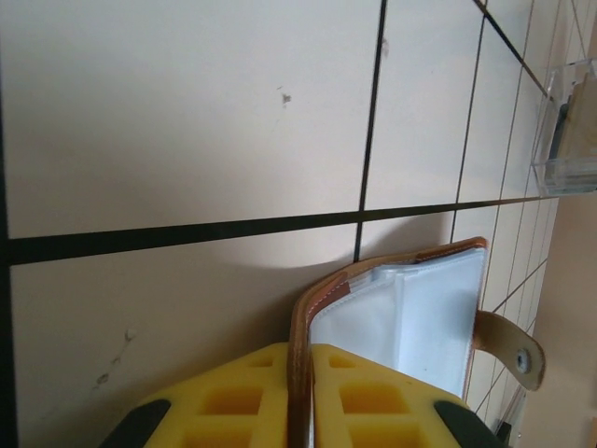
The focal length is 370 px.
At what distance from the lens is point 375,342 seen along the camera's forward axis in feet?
0.419

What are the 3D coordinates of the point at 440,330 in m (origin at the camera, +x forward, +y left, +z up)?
(0.159, -0.063, -0.045)

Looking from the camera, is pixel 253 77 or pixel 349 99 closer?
pixel 253 77

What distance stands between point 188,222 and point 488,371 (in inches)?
14.88

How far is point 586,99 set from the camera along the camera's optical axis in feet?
1.135

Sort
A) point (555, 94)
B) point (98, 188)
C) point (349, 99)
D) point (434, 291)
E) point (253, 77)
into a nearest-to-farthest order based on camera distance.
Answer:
point (98, 188)
point (253, 77)
point (349, 99)
point (434, 291)
point (555, 94)

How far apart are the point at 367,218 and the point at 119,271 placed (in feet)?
0.284

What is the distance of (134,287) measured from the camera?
0.069 m

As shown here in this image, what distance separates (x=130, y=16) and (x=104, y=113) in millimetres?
17

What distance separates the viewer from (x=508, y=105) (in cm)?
24.9

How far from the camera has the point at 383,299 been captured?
5.06 inches

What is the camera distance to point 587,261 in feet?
1.974

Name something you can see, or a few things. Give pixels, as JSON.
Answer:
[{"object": "clear packet", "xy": [568, 131]}]

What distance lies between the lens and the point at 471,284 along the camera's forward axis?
169 millimetres

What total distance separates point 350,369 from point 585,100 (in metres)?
0.406

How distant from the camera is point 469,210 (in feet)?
0.727

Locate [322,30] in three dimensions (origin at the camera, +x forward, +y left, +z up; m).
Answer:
(0.096, -0.007, 0.051)

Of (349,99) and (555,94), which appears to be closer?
(349,99)
